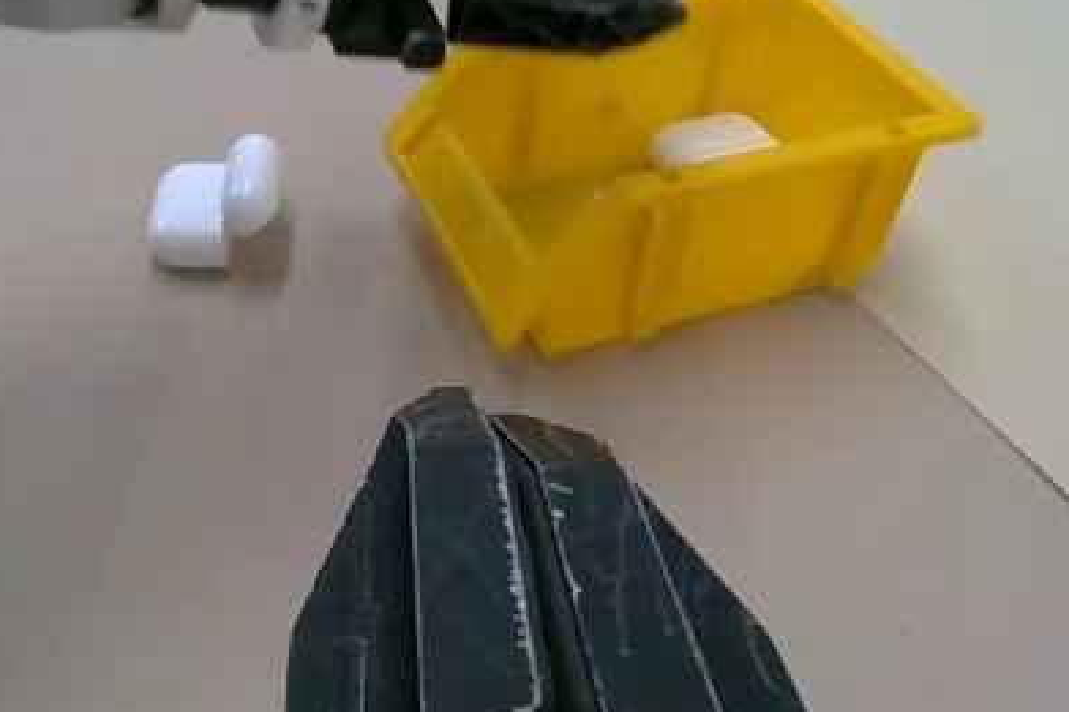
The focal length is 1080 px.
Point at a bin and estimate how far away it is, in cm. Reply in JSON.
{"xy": [579, 244], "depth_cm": 33.3}
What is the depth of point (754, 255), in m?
0.373
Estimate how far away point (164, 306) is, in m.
0.399
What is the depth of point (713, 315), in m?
0.403
